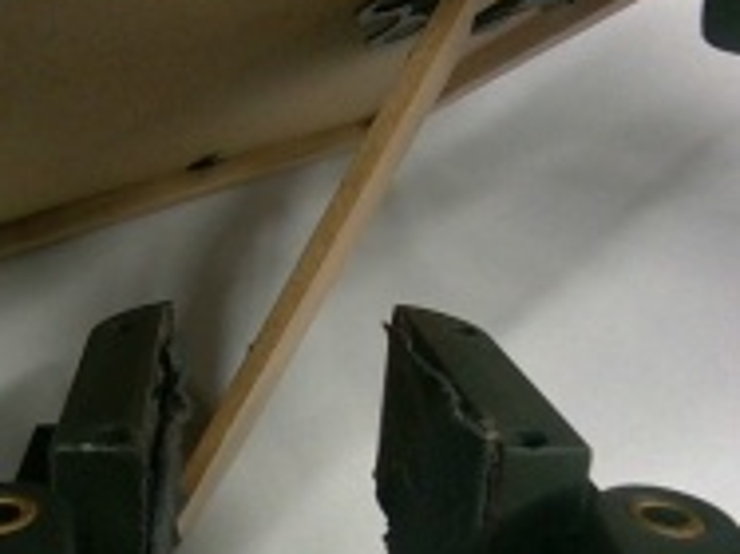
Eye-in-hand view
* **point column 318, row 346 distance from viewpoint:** 15.9 cm
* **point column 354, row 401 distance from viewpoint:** 15.5 cm
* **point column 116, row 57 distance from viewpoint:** 8.7 cm
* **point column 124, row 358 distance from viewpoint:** 8.8 cm
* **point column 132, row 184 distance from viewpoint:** 14.6 cm
